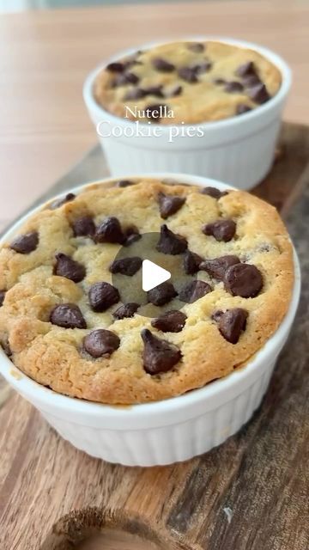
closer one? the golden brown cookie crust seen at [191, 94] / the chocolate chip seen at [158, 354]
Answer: the chocolate chip
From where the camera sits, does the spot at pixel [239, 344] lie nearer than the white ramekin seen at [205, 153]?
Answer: yes
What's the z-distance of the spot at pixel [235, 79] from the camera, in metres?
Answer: 0.427 metres
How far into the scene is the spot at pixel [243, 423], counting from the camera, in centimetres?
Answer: 33.7 centimetres
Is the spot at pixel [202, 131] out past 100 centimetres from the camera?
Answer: no
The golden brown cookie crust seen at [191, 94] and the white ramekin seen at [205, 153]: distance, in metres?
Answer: 0.026 metres
